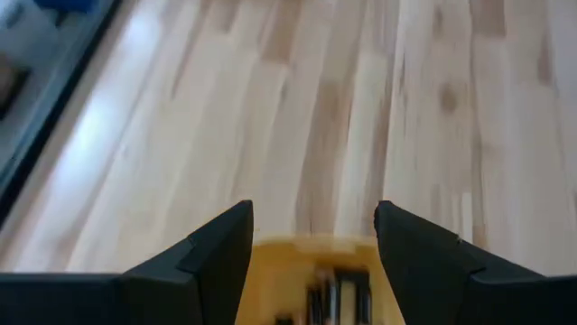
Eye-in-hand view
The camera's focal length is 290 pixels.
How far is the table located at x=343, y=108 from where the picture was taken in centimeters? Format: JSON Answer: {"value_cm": 34.2}
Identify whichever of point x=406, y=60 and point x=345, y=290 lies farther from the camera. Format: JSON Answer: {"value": "point x=406, y=60"}
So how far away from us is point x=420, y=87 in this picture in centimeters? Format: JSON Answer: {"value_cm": 34.4}
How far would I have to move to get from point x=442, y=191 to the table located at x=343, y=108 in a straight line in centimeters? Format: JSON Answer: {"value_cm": 14.0}
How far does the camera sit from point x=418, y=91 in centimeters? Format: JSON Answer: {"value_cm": 34.2}
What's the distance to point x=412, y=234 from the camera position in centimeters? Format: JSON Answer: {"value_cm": 7.9}
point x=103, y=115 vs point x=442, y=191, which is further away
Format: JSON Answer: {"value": "point x=103, y=115"}
